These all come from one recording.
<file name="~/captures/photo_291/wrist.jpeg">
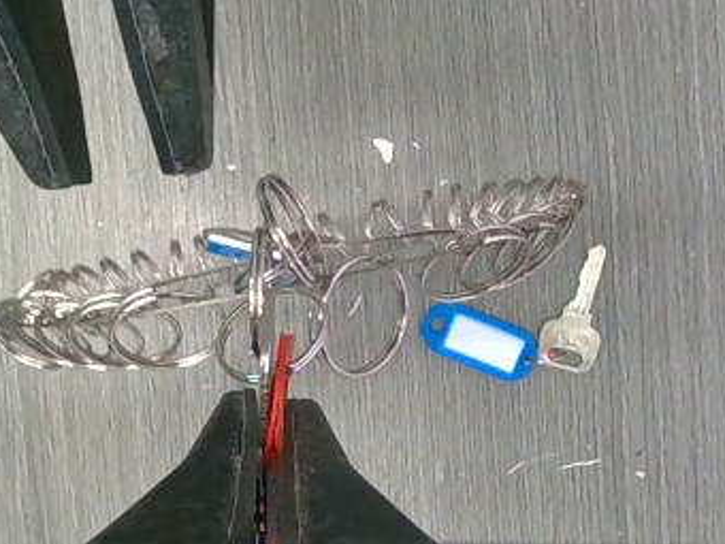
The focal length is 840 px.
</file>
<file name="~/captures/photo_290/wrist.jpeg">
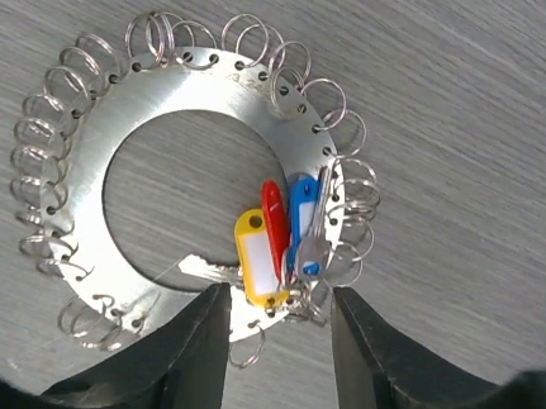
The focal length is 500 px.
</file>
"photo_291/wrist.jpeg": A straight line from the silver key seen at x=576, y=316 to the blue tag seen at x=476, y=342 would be 0.042 m long.
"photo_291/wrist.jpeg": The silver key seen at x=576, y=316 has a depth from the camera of 0.353 m.
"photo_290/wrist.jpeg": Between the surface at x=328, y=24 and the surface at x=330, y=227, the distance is 0.094 m.
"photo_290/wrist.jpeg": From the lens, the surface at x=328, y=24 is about 0.232 m away.
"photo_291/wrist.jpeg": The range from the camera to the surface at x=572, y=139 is 0.351 m.
